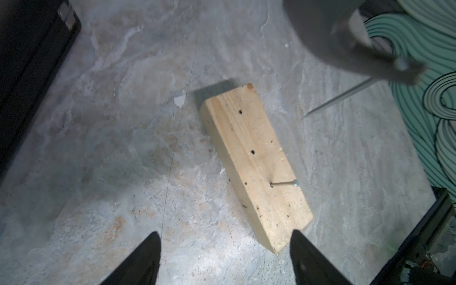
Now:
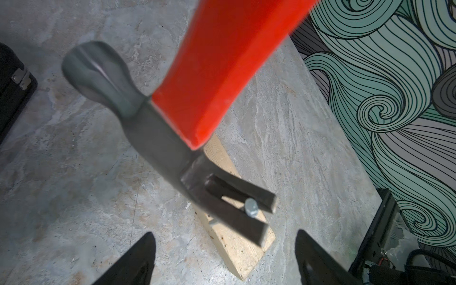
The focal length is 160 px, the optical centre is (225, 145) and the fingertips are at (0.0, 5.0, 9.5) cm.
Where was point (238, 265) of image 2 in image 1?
[271, 238]
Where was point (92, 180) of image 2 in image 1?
[131, 132]
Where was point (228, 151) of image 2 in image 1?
[269, 120]
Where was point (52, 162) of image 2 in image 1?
[96, 109]
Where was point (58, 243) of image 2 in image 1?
[102, 186]
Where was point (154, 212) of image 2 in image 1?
[189, 172]
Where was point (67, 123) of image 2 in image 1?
[108, 71]
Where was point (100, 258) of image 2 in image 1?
[138, 207]
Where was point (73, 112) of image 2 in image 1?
[114, 60]
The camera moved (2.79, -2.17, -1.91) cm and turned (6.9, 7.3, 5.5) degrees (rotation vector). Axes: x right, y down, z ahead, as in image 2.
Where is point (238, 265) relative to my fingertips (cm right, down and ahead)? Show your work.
Match in image 1: (271, 238)
Lens distortion: small
With the camera's turn undone = (271, 238) rotated by (-6.9, -7.3, -5.5) degrees = (262, 258)
Shift in x = 262 - 238 = 24 px
Pixels from centre = 262 - 225 = 37 px
Depth = (focal length * move right - pixels from centre * move ahead) / shift = (160 * 2.79 - 37 * (-1.91)) / 24 = (446.4 - (-70.67)) / 24 = 517.07 / 24 = 21.5 cm
Right of the camera: about 1.8 cm
Down from the camera: about 15.1 cm
Offset = (right, down, depth) - fingertips = (1.8, 15.1, 21.5) - (0.0, 5.0, 9.5) = (1.8, 10.1, 12.0) cm
Between the fingers? no
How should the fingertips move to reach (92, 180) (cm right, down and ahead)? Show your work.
Match in image 1: (131, 132)
Lens distortion: small, but non-square pixels can throw off triangulation
Depth by eye: about 20.4 cm
Right of the camera: about -17.0 cm
Down from the camera: about 4.2 cm
Offset = (right, down, depth) - fingertips = (-17.0, 4.2, 20.4) - (0.0, 5.0, 9.5) = (-17.0, -0.8, 10.9) cm
Between the fingers? no
